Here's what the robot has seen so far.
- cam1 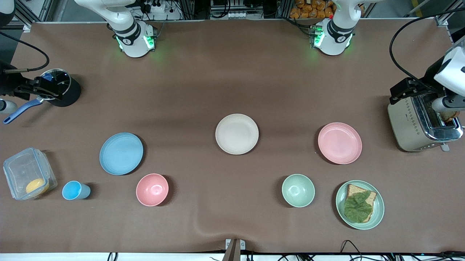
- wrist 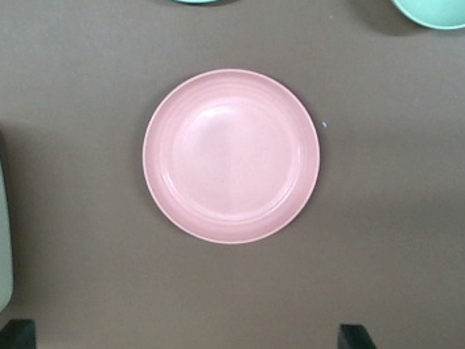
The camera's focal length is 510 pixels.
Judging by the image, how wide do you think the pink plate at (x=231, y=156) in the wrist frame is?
8.0 inches
